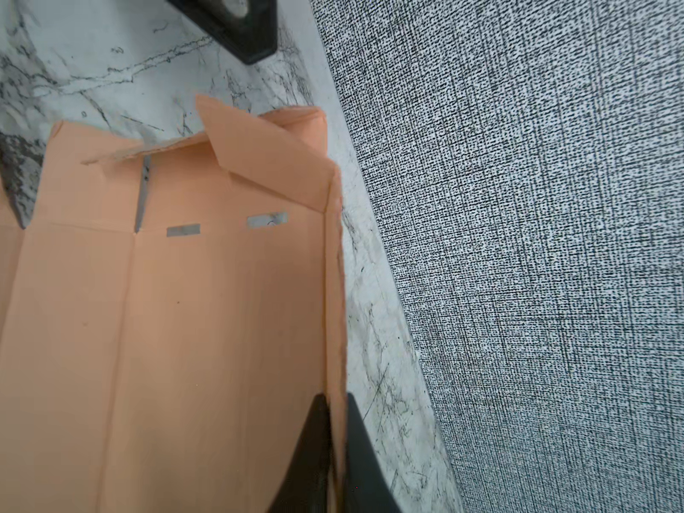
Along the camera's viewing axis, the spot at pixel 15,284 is 11.5 cm out.
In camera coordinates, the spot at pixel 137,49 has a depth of 16.3 cm.
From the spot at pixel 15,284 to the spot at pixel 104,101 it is 9.4 cm.
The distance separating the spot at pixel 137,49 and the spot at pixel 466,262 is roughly 38.8 cm.
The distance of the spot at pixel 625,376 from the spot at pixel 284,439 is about 43.8 cm.
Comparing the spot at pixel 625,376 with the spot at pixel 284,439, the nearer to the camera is the spot at pixel 284,439.
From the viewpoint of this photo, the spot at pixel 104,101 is 14.7 cm away.
